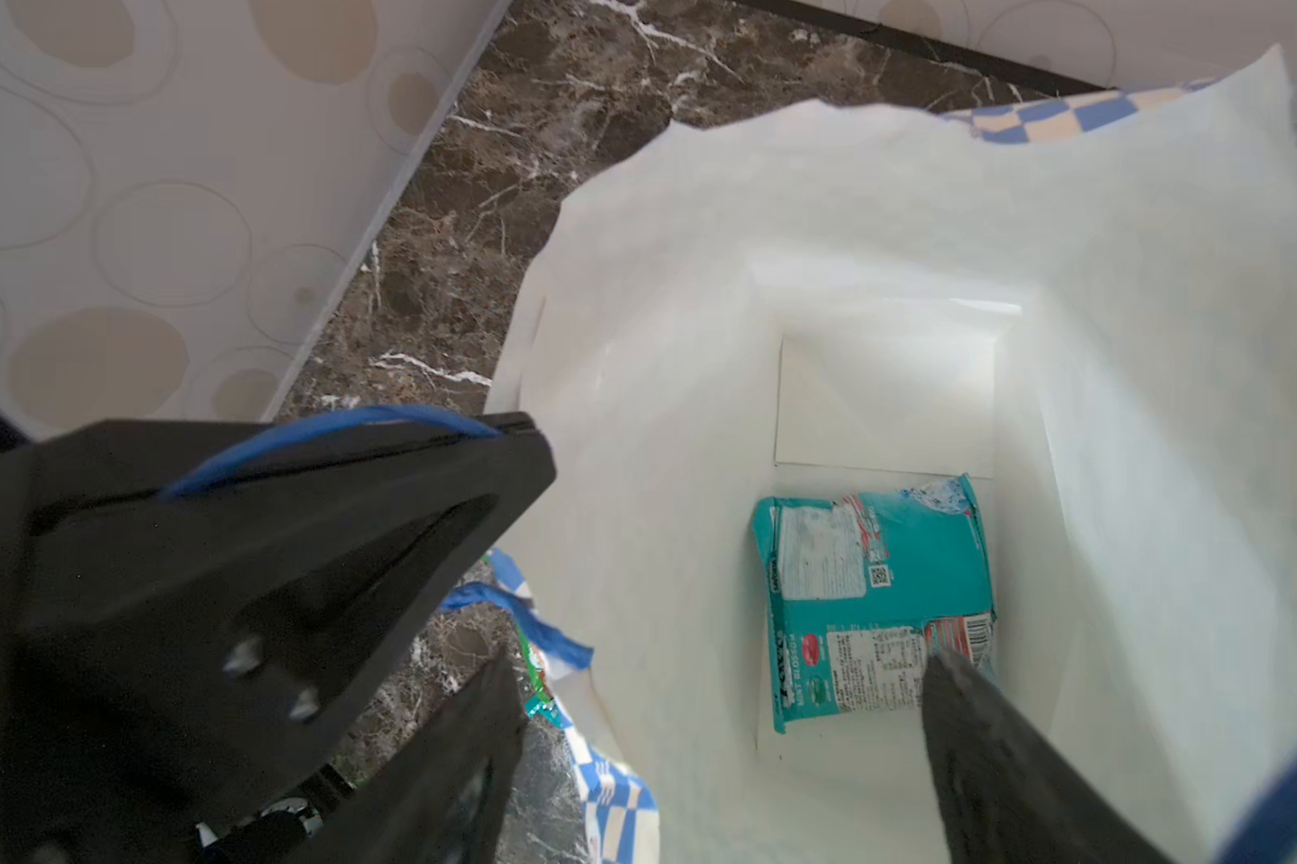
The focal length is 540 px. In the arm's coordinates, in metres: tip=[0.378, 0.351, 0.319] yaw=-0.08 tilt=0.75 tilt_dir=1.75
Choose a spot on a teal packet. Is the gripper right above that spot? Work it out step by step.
Teal packet: pixel (872, 560)
Spot straight below the gripper: (821, 576)
Offset right in the picture ≈ 0.032 m
Offset up in the picture ≈ 0.010 m
Picture right, in the arm's axes = (cos(yaw), sin(yaw)) = (cos(-0.08), sin(-0.08)) = (0.997, -0.080)
Picture up, in the arm's axes = (-sin(yaw), cos(yaw)) = (0.080, 0.997)
Move = offset right × picture right + offset up × picture up = 0.032 × (0.997, -0.080) + 0.010 × (0.080, 0.997) = (0.033, 0.007) m
Goal = tip + move = (0.378, 0.351) + (0.033, 0.007) = (0.411, 0.358) m
Length of the move = √(0.033² + 0.007²) = 0.034 m
Lined up (within 0.02 m)? 0.034 ≥ 0.02, so no
